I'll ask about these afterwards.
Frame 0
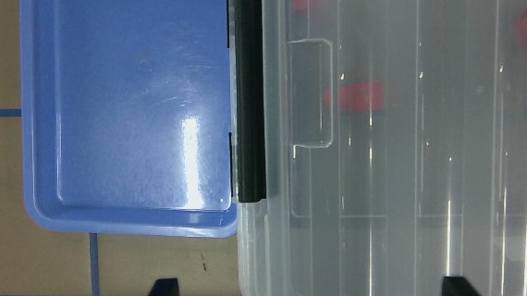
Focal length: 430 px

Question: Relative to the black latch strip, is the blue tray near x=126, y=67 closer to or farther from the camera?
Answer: farther

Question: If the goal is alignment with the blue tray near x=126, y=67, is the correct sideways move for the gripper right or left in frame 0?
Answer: left

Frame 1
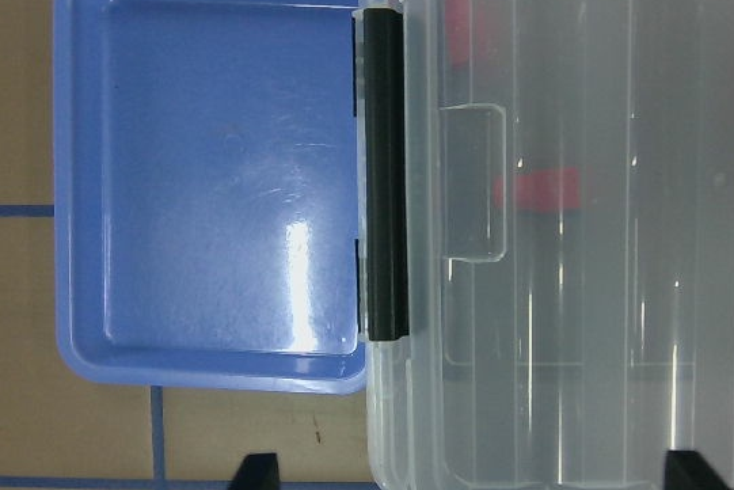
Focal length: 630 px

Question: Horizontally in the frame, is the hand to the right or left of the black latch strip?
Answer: right

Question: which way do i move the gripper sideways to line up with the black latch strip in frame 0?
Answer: left

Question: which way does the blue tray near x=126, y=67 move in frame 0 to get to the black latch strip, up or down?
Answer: down

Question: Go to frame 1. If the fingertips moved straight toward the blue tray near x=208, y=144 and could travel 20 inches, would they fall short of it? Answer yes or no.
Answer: no

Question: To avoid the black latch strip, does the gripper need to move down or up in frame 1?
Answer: down

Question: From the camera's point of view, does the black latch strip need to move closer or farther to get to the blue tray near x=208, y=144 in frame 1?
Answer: farther

